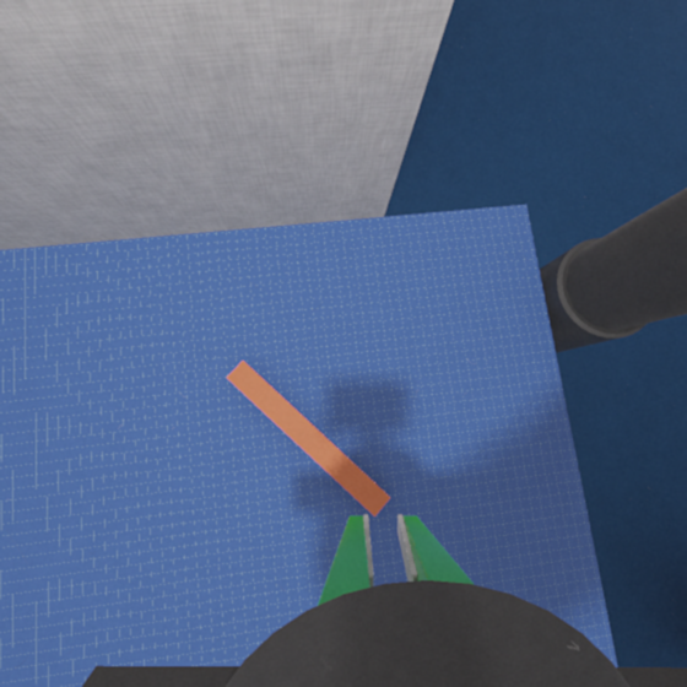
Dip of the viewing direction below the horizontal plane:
80°
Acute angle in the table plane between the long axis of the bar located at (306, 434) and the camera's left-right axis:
42°
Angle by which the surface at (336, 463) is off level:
0°
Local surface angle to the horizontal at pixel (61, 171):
90°
